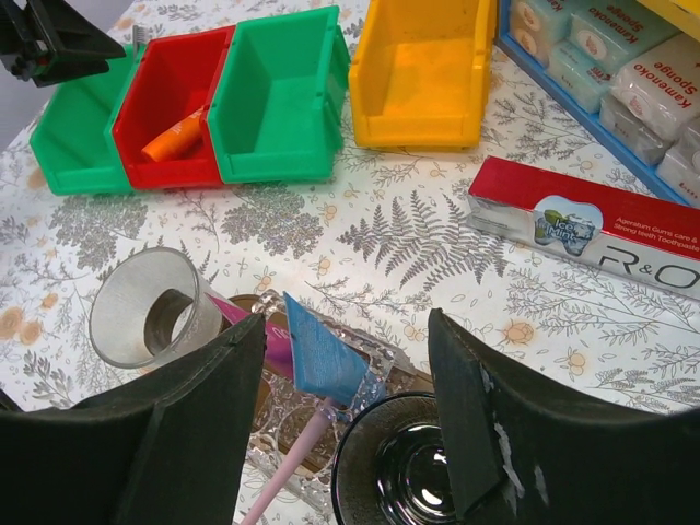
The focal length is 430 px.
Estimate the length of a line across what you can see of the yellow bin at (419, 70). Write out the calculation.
True size ≈ 12.4 cm
Opposite edges: (350, 73), (489, 73)
Size in the image = 489 - 350 = 139 px
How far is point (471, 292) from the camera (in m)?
0.362
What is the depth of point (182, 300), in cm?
34.1
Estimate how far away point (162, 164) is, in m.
0.467
